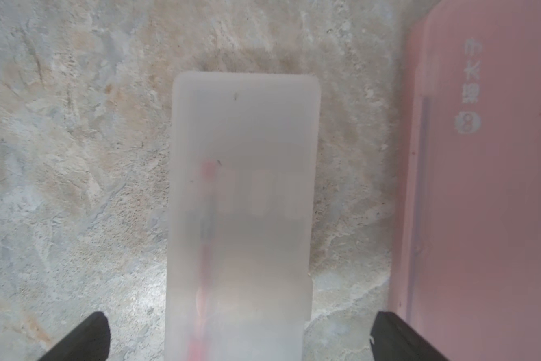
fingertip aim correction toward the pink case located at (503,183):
right 4.8 inches; up 0.9 inches
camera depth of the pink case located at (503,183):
5.0 inches
